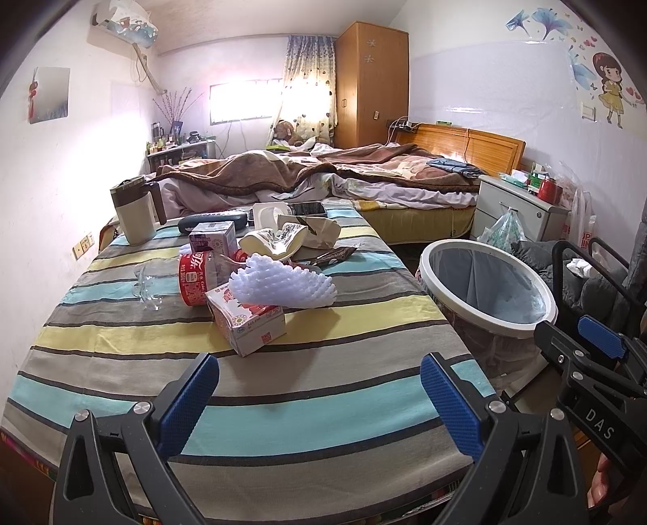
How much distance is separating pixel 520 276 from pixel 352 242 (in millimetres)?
321

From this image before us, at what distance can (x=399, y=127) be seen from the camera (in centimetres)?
184.4

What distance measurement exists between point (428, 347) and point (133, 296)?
0.370 meters

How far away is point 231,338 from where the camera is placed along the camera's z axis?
0.652 feet

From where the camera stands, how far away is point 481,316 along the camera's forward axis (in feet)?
0.789

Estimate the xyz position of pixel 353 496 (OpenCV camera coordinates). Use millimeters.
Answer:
(20, 133, 112)

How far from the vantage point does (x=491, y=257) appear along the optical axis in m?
0.393

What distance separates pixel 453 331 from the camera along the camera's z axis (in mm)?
232

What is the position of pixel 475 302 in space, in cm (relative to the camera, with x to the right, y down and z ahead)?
(31.0, 3.8, 43.0)

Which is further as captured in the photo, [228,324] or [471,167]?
[471,167]

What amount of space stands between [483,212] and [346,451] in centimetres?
114.8

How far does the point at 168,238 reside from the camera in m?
0.426

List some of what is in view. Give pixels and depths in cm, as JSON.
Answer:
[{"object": "crushed cream paper cup", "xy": [273, 242], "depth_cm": 29.2}, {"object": "wooden wardrobe", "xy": [370, 81], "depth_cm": 172.8}, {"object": "small purple-grey carton", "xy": [212, 240], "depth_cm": 27.1}, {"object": "dark snack wrapper", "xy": [333, 255], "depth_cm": 34.0}, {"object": "dark lid", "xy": [128, 183], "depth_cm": 34.7}, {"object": "table", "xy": [282, 404], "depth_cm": 17.1}]

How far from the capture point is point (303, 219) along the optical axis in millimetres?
349

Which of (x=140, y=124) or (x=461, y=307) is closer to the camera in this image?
(x=461, y=307)

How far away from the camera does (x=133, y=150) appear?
1.597 metres

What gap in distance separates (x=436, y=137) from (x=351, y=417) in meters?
2.073

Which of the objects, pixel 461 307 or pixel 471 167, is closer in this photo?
pixel 461 307
